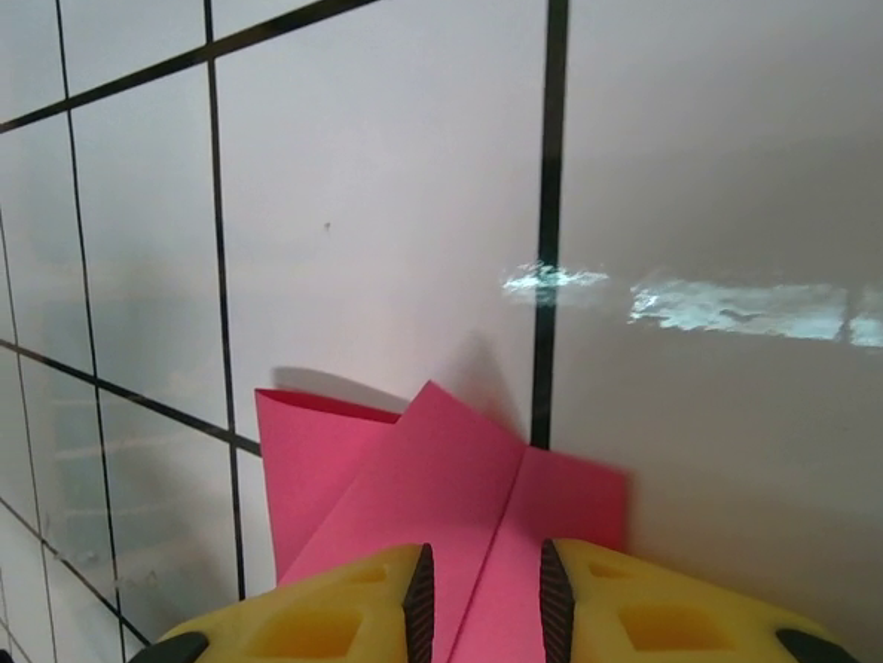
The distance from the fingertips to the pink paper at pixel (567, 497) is 1.7 cm.
